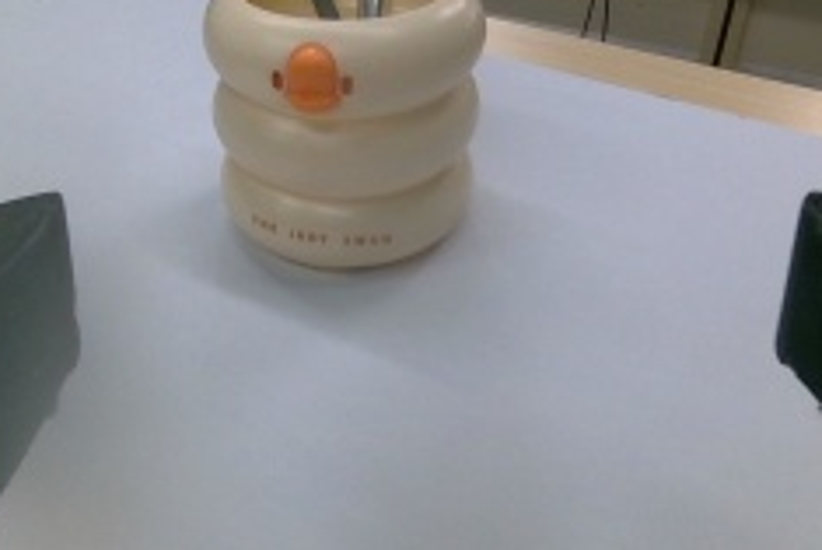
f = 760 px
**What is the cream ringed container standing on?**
A pale tabletop

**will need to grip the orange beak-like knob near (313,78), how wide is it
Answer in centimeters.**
2.0 centimetres

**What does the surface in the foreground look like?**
It is a smooth, pale bluish-white surface with a light wood-coloured strip along its far edge.

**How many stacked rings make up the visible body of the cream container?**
Three

